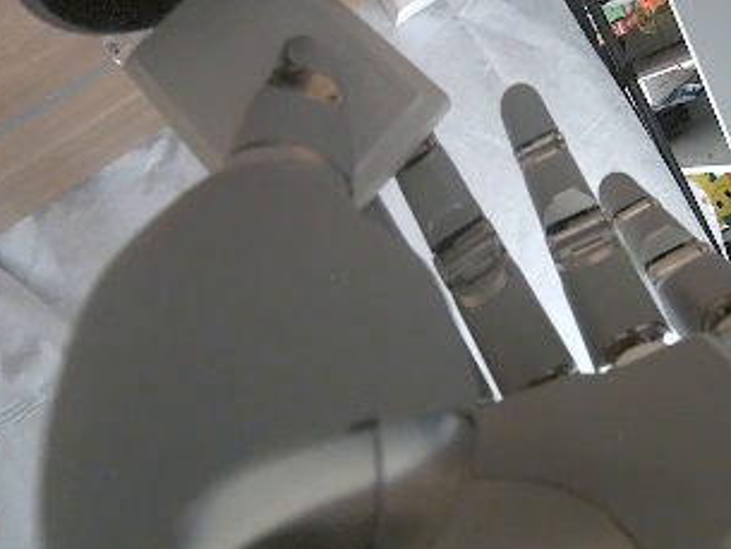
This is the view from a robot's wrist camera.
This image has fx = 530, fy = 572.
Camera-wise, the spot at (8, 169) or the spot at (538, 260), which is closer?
Going with the spot at (8, 169).
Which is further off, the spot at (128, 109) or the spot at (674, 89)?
It's the spot at (674, 89).
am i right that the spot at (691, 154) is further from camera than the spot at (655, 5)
yep
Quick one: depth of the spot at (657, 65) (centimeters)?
I'd say 167 cm.
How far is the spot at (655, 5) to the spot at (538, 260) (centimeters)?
That's roughly 124 cm.
